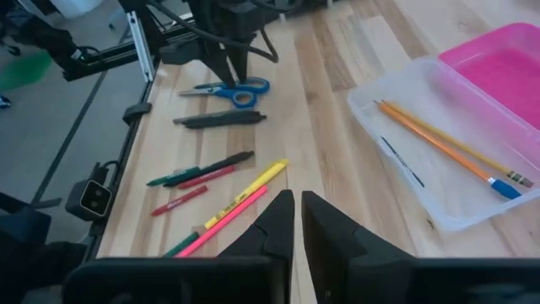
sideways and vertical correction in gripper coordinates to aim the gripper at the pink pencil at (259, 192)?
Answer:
Left: 25mm, down: 117mm.
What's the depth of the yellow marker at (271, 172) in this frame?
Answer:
367mm.
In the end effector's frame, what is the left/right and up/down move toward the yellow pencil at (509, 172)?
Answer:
Right: 241mm, down: 63mm.
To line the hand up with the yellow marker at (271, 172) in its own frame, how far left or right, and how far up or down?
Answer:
Left: 10mm, down: 96mm.
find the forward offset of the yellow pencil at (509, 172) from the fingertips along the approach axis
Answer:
166mm.
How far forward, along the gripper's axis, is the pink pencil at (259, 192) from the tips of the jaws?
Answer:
222mm.
